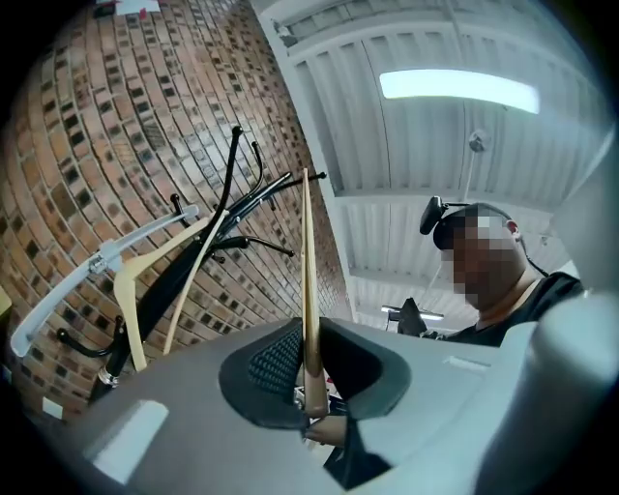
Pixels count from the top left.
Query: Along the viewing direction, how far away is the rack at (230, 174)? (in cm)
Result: 27
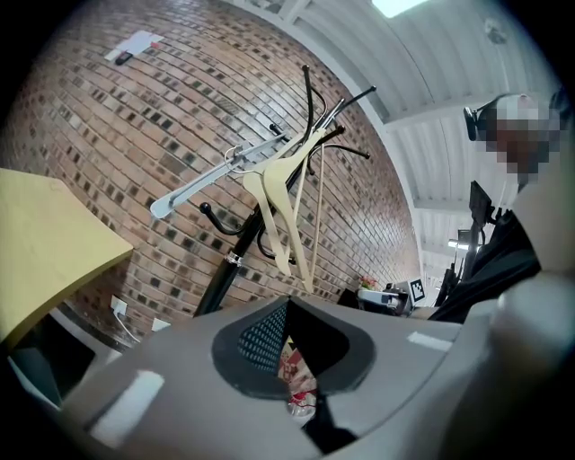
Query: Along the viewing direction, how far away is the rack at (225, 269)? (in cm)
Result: 32
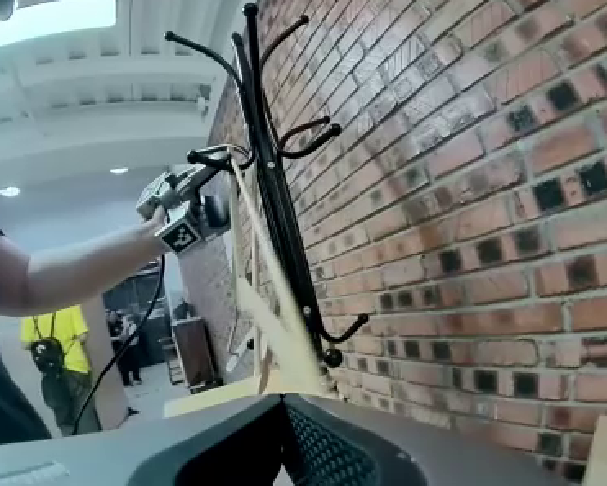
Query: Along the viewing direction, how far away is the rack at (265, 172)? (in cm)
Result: 41
